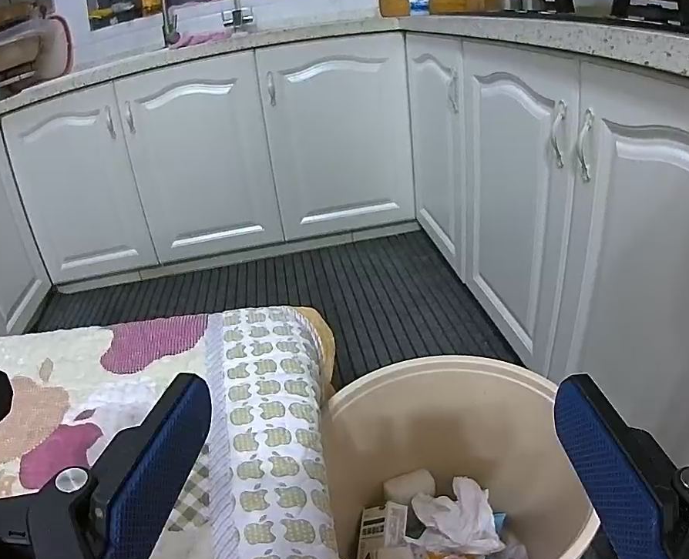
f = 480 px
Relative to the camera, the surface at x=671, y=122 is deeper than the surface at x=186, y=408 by 0.320 m.
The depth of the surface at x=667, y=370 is 0.515 m.
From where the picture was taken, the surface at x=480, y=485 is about 0.526 m away.
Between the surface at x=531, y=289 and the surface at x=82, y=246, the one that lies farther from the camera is the surface at x=82, y=246.
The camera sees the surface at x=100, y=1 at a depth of 1.608 m.
